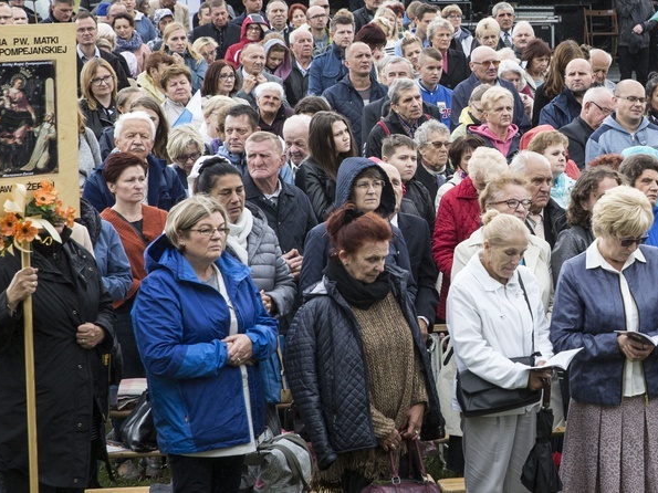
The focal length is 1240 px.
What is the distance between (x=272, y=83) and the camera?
34.8ft

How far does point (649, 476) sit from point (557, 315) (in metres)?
0.94

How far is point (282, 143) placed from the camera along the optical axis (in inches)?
317

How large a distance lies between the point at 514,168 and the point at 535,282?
1610mm

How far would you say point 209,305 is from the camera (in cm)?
581

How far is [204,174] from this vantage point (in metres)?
6.78

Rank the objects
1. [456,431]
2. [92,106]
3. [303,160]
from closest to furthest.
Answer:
[456,431] → [303,160] → [92,106]

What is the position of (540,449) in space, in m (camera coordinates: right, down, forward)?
(1.04, 0.99, 6.07)

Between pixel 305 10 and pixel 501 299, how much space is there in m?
12.9

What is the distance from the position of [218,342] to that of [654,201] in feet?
10.7

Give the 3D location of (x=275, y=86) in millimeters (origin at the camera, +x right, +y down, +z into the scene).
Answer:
(-448, -1349, 10442)

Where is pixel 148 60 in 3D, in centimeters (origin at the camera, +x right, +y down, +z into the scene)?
(-175, -181, 1203)

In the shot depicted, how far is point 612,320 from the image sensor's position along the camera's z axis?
624 cm

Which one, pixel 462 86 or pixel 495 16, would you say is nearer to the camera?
pixel 462 86

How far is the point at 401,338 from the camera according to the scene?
6.10 metres

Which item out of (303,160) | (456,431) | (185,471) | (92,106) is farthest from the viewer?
(92,106)

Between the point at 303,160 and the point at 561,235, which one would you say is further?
the point at 303,160

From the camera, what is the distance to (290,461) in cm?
591

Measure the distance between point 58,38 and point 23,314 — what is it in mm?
1367

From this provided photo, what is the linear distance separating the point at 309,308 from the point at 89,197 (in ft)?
7.48

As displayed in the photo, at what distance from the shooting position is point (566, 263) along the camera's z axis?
642 cm

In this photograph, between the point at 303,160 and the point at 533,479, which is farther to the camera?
the point at 303,160

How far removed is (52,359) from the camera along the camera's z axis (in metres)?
5.87
